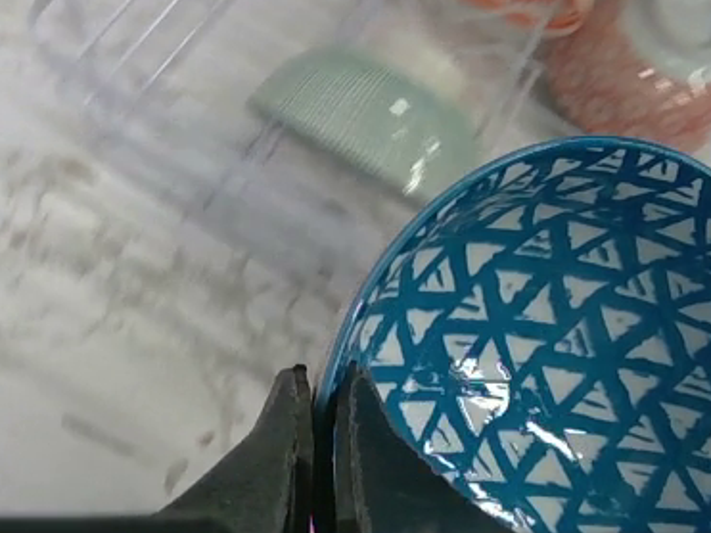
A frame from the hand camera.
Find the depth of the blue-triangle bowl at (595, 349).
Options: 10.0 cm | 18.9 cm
18.9 cm
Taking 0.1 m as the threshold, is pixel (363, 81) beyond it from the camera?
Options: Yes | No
Yes
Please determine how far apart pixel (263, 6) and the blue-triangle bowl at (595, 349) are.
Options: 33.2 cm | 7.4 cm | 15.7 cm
33.2 cm
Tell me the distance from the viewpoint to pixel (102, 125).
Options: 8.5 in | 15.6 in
15.6 in
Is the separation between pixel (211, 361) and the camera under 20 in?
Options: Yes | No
Yes
